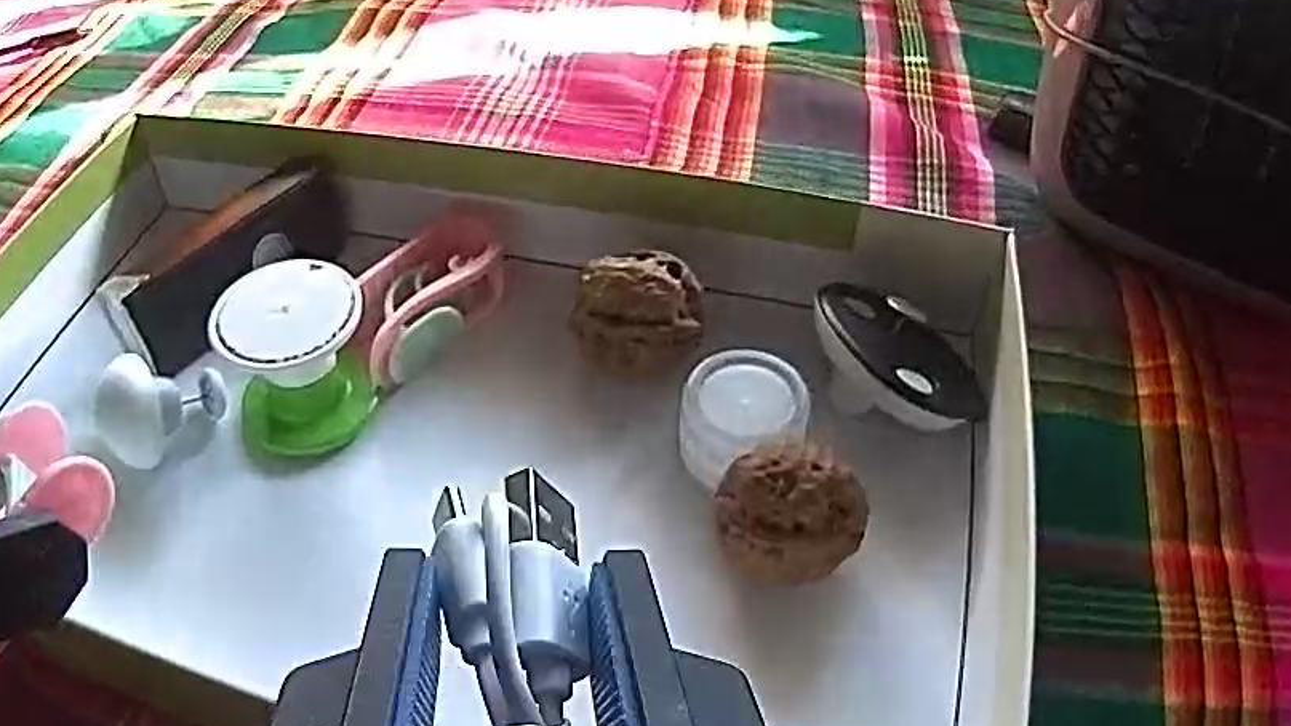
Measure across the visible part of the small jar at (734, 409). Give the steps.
Real size ≈ 3.0 cm
Edge pixels: (677, 443), (797, 373)
Size in pixels = √((797 − 677)² + (443 − 373)²) = 139 px
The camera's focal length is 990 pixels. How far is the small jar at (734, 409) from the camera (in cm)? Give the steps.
Distance = focal length × real size ÷ size in pixels = 990 × 3.0 ÷ 139 = 21.4 cm
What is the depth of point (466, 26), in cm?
35.6
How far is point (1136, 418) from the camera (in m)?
0.207
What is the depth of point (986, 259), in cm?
21.0
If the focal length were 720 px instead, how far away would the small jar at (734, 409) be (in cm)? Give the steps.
Distance = focal length × real size ÷ size in pixels = 720 × 3.0 ÷ 139 = 15.5 cm
